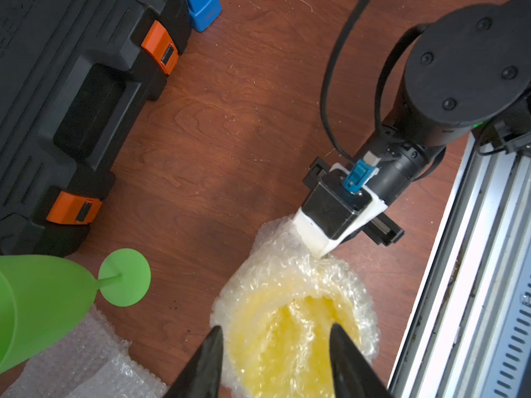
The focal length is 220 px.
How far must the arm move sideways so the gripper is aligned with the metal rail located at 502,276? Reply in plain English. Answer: Should be 29.5 cm to the right.
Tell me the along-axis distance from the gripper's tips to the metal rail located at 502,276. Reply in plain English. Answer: Approximately 15.8 cm.
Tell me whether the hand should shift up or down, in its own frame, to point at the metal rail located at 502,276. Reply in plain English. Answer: Move the gripper down.
